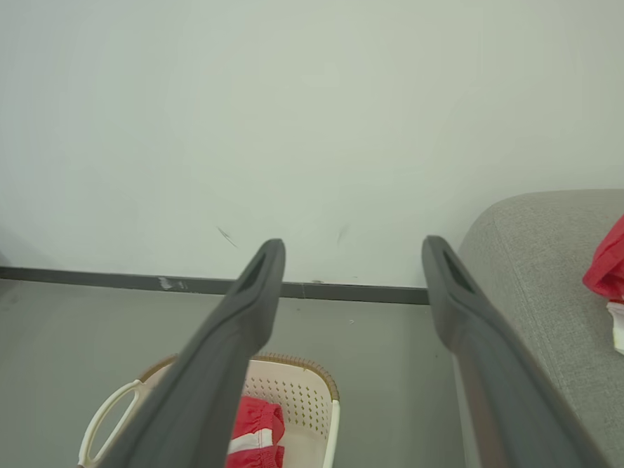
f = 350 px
Which is the far one, the spot at pixel 1,328 or the basket located at 307,368?
Answer:
The spot at pixel 1,328
I'd like to know the distance between the basket located at 307,368 and the garment located at 254,433.
Answer:
10.6 cm
Which is nearer to us in this shot, the garment located at 254,433 or the spot at pixel 303,422?
Answer:
The garment located at 254,433
Please identify which of the spot at pixel 83,361 and the spot at pixel 160,125 is nearest the camera.
Answer:
The spot at pixel 160,125
Check: the spot at pixel 312,22 nearer than 80 cm to camera? (yes/no)
Answer:
Yes
Tell me the distance from the viewpoint to the spot at pixel 340,318.
Answer:
74.0 cm
Give the depth of the spot at pixel 472,346 relative to the camera.
Answer:
7.0 cm
